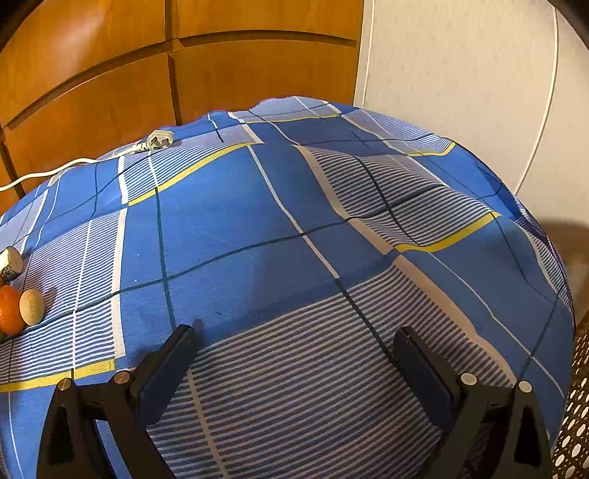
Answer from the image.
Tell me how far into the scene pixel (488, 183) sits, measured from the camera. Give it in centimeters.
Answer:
25.2 centimeters
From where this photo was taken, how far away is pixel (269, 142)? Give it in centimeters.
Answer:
28.4 centimeters
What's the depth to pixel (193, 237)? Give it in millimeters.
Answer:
157 millimeters
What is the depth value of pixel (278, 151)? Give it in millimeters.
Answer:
200 millimeters
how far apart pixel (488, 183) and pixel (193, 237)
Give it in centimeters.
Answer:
37.0 centimeters
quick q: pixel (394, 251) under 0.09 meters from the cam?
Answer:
Nope
